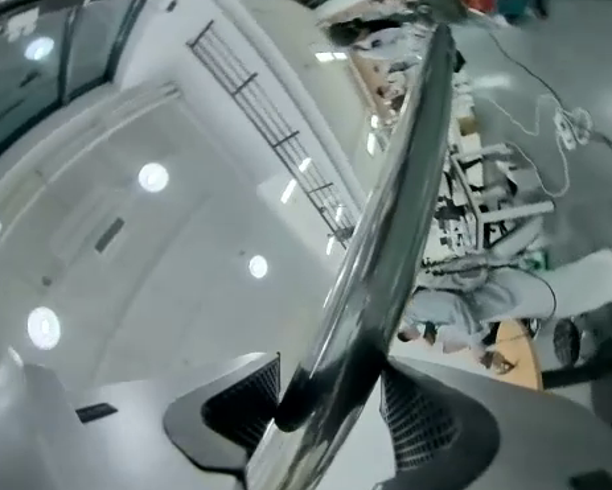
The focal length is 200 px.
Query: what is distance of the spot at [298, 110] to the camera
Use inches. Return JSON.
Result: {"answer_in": 123.1}
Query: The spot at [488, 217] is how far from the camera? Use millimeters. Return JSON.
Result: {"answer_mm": 1315}
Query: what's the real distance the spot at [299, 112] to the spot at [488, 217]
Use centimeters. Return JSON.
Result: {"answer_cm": 320.4}
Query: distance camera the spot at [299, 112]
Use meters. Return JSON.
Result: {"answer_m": 3.150}
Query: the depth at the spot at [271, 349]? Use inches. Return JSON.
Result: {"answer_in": 218.4}
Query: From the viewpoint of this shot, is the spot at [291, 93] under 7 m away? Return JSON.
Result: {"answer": true}
